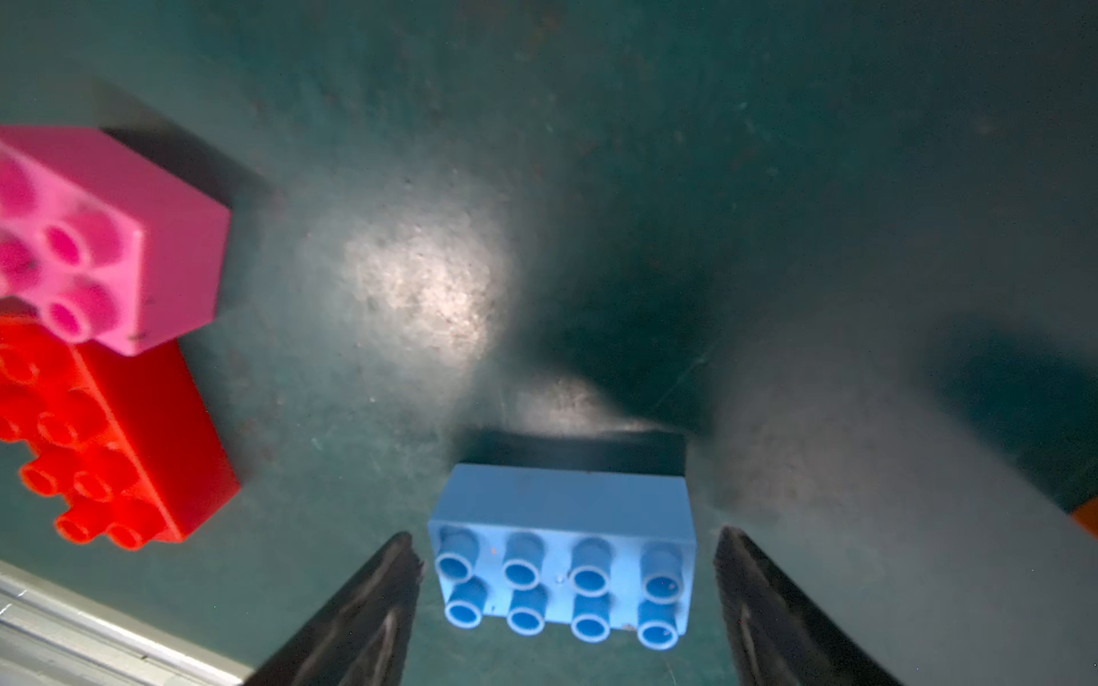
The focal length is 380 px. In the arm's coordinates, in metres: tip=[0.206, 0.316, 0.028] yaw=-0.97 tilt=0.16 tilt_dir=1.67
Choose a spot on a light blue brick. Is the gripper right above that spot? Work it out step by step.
Light blue brick: at (565, 552)
Where the gripper would land: (559, 556)
Gap right in the picture ≈ 0.001 m
Gap up in the picture ≈ 0.007 m
Picture right, in the arm's axes = (cos(yaw), sin(yaw)) = (cos(-0.97), sin(-0.97)) = (0.565, -0.825)
Picture up, in the arm's axes = (-sin(yaw), cos(yaw)) = (0.825, 0.565)
Move = gap right · picture right + gap up · picture up = 0.001 · (0.565, -0.825) + 0.007 · (0.825, 0.565) = (0.006, 0.003) m
Target = tip + move = (0.206, 0.316) + (0.006, 0.003) = (0.212, 0.319) m
Distance to move = √(0.006² + 0.003²) = 0.007 m
Lined up (within 0.02 m)? 0.007 < 0.02, so yes
